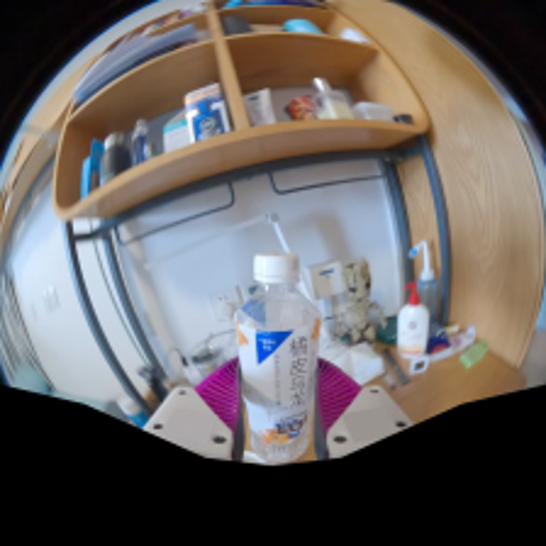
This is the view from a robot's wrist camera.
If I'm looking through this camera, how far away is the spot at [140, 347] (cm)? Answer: 55.2 cm
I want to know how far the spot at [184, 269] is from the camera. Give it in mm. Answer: 543 mm
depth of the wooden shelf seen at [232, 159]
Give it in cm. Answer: 34.7 cm
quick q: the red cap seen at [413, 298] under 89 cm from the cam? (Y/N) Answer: Y
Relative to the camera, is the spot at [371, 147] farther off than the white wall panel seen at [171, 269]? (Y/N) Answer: N
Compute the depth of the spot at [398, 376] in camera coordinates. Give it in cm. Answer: 37.5 cm
